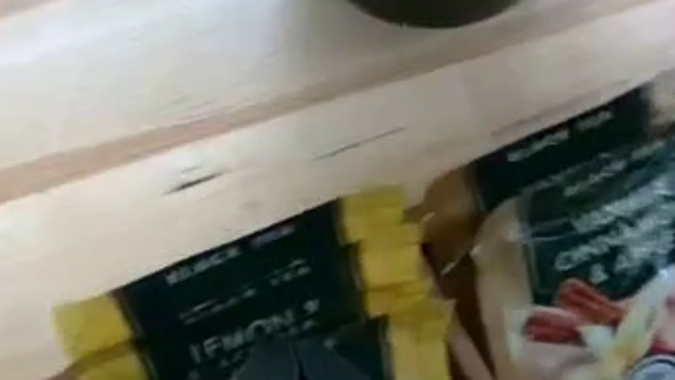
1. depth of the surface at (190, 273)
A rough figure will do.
12 cm.
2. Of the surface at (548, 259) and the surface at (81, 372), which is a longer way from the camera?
The surface at (548, 259).
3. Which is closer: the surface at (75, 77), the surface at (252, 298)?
The surface at (252, 298).
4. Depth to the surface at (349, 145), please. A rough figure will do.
20 cm.
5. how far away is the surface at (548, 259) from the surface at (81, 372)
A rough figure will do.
9 cm.
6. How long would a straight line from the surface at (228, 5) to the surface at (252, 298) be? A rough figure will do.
13 cm.
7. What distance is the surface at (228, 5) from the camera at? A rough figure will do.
21 cm.
